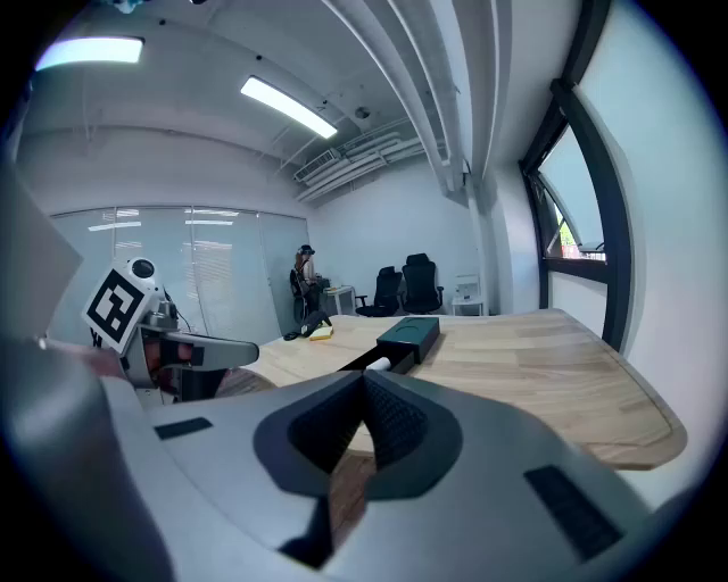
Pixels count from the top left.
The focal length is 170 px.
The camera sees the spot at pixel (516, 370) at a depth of 13 inches.
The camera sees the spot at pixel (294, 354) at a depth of 27 inches.
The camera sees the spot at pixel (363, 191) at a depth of 118 inches.
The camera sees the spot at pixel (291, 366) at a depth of 23 inches.
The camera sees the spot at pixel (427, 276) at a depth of 101 inches.
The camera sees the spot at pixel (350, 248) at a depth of 130 inches.
